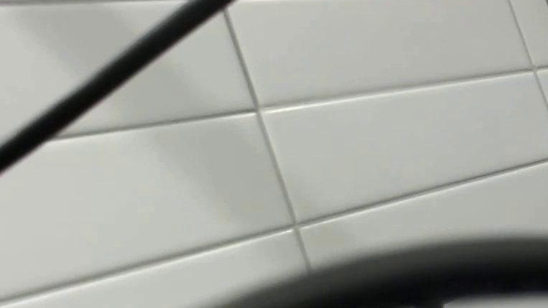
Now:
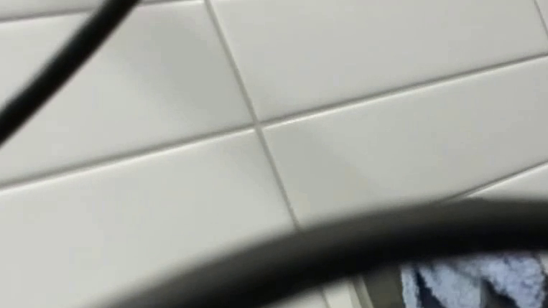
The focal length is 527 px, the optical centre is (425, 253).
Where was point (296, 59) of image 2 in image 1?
[332, 164]
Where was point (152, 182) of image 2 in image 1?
[197, 280]
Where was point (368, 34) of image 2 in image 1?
[397, 140]
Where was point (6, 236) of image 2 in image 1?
out of view
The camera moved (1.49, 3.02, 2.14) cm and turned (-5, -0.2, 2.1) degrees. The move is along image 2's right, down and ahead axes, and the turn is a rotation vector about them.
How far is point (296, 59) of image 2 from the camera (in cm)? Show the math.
Same point in image 1: (332, 164)
Lens distortion: small
Corrected for the turn = (332, 164) rotated by (5, 0.2, -2.1) degrees = (328, 119)
Shift in y = 119 - 59 = 60 px
Pixels from centre = 119 - 253 = -134 px
Depth = (focal length * move down - pixels from centre * move ahead) / shift = (527 * 3.02 - (-134) * 2.14) / 60 = (1591.54 - (-286.76)) / 60 = 1878.3 / 60 = 31.3 cm
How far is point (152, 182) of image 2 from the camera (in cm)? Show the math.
Same point in image 1: (197, 280)
Lens distortion: small
Corrected for the turn = (197, 280) rotated by (5, 0.2, -2.1) degrees = (200, 242)
Shift in y = 242 - 182 = 60 px
Pixels from centre = 242 - 253 = -11 px
Depth = (focal length * move down - pixels from centre * move ahead) / shift = (527 * 3.02 - (-11) * 2.14) / 60 = (1591.54 - (-23.54)) / 60 = 1615.08 / 60 = 26.9 cm
